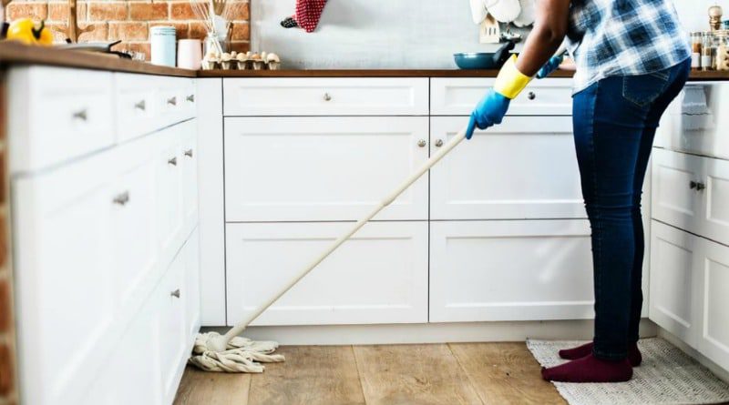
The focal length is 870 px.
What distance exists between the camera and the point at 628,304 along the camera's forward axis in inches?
95.8

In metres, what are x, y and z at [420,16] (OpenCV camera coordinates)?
(0.22, -0.72, 3.34)

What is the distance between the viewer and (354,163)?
285 cm

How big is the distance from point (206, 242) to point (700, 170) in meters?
1.54

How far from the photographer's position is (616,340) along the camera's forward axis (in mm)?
2445

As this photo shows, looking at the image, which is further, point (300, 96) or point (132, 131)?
point (300, 96)

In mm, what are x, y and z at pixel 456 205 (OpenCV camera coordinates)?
(306, 9, 2869)

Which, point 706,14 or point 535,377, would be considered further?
point 706,14

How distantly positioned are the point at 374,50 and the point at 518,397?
1506 millimetres

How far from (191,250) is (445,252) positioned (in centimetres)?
83

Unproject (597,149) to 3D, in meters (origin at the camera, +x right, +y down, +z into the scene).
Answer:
(0.63, -0.14, 2.33)

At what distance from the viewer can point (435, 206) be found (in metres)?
2.86

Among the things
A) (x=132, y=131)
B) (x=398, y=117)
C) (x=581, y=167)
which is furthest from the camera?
(x=398, y=117)

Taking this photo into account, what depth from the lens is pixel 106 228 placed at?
1.48 m

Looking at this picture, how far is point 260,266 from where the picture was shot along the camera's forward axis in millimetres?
2861

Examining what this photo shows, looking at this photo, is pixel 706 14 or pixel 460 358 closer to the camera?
pixel 460 358

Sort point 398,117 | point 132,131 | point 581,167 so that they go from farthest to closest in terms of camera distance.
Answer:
point 398,117, point 581,167, point 132,131

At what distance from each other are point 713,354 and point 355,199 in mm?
1179

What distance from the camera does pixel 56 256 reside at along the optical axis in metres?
1.17

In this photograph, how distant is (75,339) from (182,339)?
1141 millimetres

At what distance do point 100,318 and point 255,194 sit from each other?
1419 millimetres

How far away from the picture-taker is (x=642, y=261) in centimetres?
277

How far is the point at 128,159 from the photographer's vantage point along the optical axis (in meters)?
1.68
